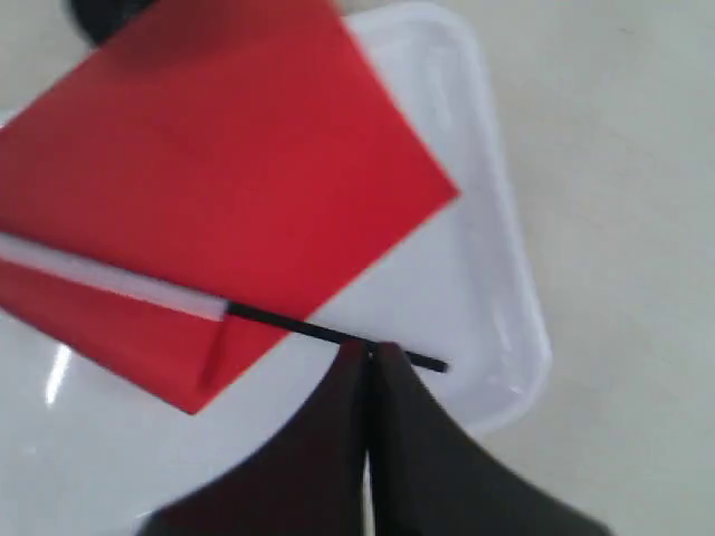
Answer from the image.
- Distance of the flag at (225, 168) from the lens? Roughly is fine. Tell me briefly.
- 0.24 m or so.
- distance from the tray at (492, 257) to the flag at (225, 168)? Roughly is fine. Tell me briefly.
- Straight line: 0.13 m.
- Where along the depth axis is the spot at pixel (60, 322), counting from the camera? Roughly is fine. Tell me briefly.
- Around 0.24 m.
